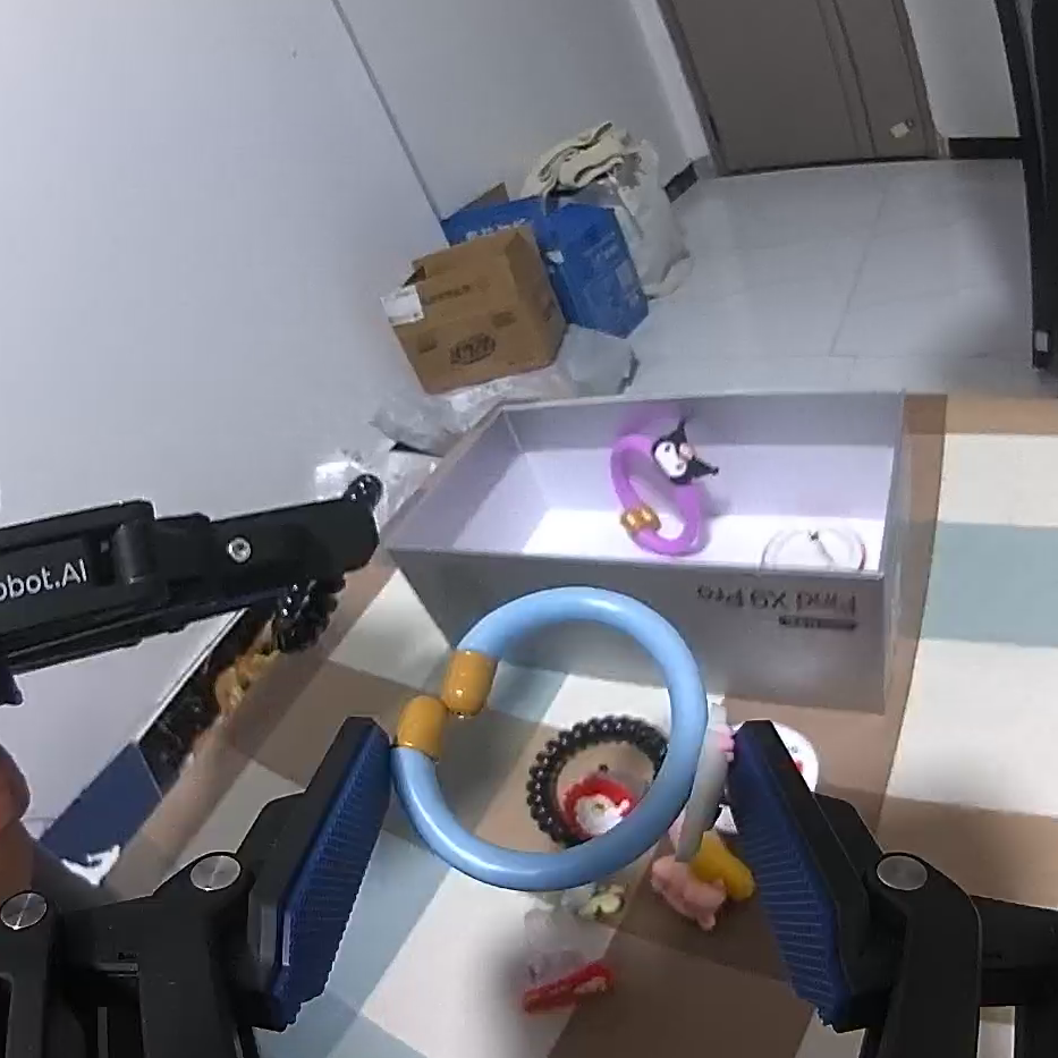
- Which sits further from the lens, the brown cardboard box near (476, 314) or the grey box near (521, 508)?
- The brown cardboard box
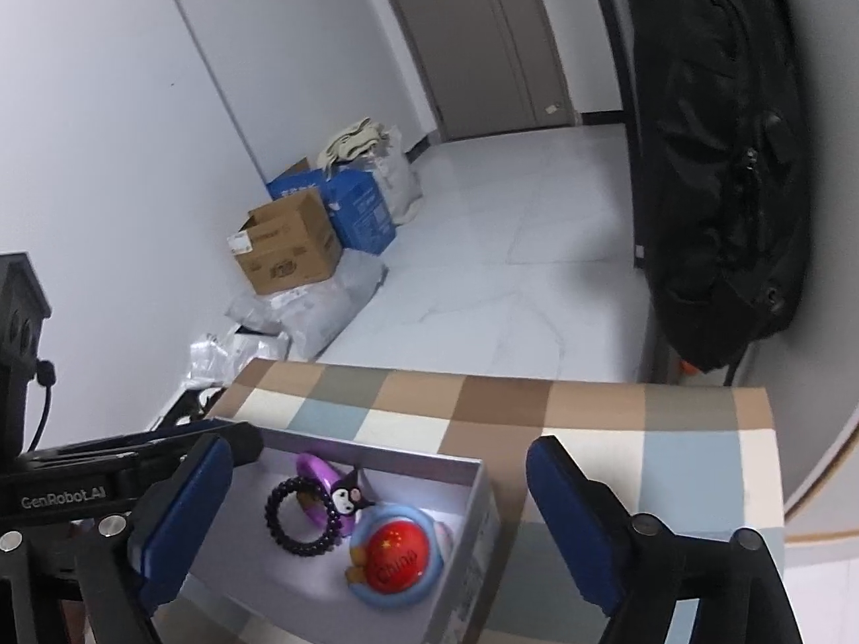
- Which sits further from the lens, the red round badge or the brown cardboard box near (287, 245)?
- The brown cardboard box
